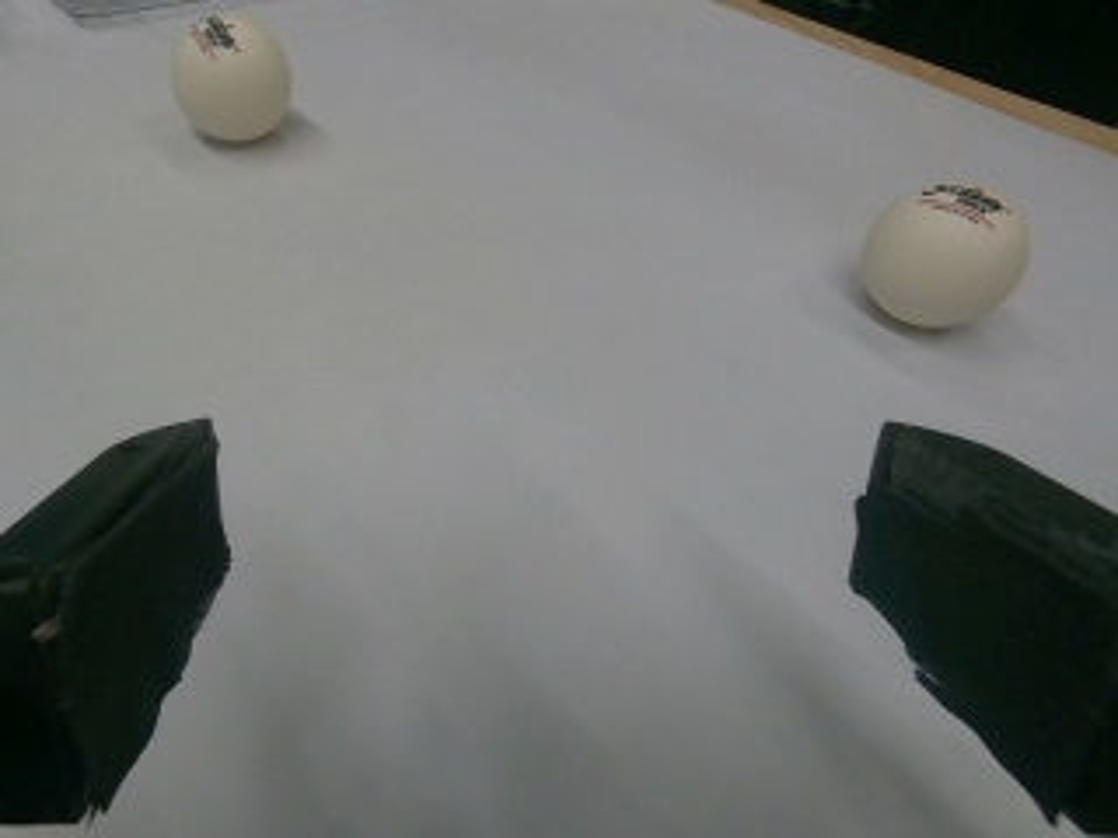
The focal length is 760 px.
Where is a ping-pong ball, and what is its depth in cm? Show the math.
Pixel: (948, 246)
Edge pixels: (946, 186), (946, 326)
Size in the image = 326 − 186 = 140 px
Actual size ≈ 3.7 cm
Depth = focal length × actual size ÷ size in the image = 760 × 3.7 ÷ 140 = 20.1 cm
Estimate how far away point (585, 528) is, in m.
0.16
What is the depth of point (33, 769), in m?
0.06
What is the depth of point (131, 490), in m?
0.07
